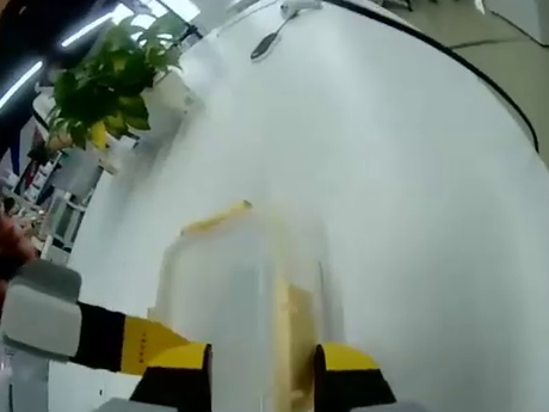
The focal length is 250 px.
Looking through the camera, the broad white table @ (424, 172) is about 17.6 centimeters away.
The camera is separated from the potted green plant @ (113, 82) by 38.5 centimeters.
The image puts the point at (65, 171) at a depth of 182.0 centimeters.
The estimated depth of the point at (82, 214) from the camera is 233.0 centimeters.
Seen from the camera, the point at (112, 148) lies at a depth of 69.2 centimeters.
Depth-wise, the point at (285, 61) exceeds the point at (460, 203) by 27.0 centimeters.
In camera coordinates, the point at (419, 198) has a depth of 16.9 centimeters.
